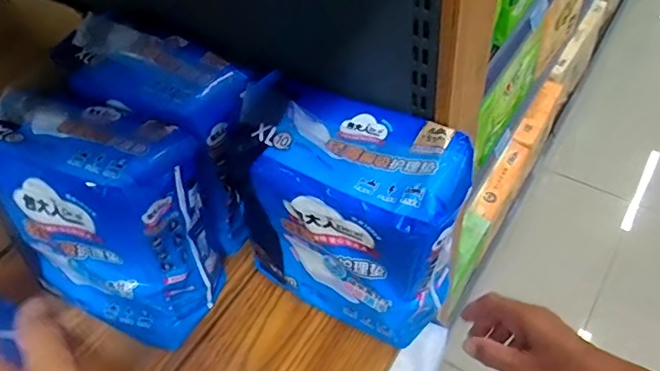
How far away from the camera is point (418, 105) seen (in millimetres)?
451

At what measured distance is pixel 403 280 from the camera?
1.511 feet

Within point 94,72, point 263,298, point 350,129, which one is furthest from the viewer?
point 263,298

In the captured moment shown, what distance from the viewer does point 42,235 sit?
526 mm

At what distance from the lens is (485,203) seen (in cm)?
127.8

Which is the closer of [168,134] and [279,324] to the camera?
[168,134]

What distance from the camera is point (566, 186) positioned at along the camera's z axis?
1871mm

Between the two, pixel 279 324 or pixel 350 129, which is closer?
pixel 350 129

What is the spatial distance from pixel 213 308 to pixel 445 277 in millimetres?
282

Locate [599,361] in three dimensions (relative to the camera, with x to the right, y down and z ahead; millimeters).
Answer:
(242, 158, 442)

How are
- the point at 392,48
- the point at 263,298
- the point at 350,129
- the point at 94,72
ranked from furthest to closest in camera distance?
the point at 263,298, the point at 94,72, the point at 350,129, the point at 392,48

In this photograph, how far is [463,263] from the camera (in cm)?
120.0

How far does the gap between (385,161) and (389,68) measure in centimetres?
8.0

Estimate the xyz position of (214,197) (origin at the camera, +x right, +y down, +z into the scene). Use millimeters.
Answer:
(-132, 14, 586)

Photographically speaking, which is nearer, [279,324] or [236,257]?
[279,324]

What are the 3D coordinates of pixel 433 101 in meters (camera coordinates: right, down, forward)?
(0.090, -0.072, 0.437)

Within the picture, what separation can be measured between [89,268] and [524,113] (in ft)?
3.929

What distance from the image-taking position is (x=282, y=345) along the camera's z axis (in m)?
0.579

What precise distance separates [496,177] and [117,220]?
1.063 meters

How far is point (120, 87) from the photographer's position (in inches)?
20.89

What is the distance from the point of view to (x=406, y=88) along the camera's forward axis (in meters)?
0.442

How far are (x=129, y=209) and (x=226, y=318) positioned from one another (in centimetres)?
20.8
